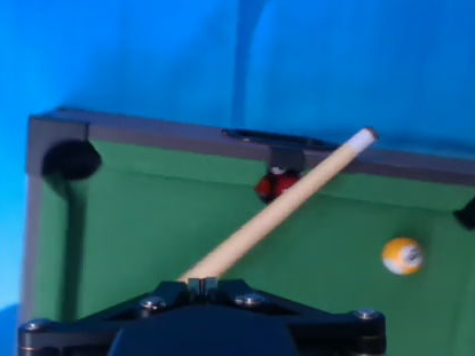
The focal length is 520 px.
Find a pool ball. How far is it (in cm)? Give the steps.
Position in the image: (403, 251)
Edge pixels: (402, 237), (402, 274)
Apparent size = 274 - 237 = 37 px
True size ≈ 2.5 cm
Depth = focal length × true size / apparent size = 520 × 2.5 / 37 = 35.1 cm
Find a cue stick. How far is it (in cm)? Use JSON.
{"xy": [252, 231], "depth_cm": 34.5}
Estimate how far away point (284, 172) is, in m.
0.40
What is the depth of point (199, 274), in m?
0.35
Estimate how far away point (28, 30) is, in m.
0.40
